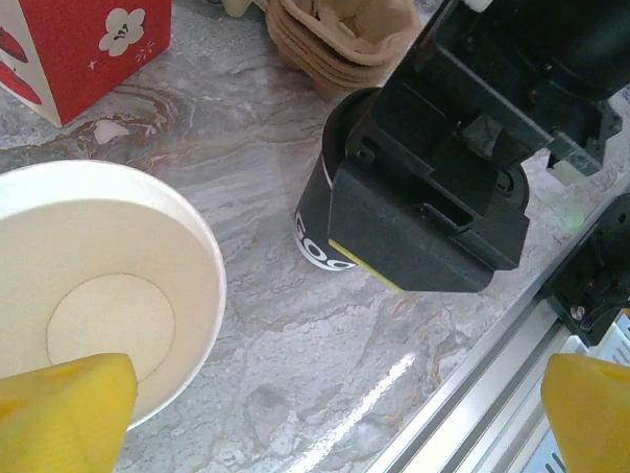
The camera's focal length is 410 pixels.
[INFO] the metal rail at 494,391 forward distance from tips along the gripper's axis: 0.170 meters
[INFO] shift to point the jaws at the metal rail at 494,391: right by 0.128 meters, then down by 0.192 meters
